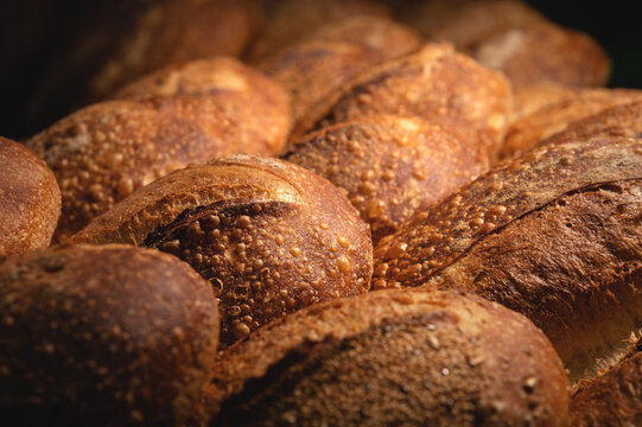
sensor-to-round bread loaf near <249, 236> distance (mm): 432
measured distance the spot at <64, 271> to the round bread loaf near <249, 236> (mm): 105
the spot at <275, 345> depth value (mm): 384
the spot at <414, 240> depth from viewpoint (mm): 476
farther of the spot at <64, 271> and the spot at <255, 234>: spot at <255, 234>
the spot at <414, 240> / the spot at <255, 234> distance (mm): 100
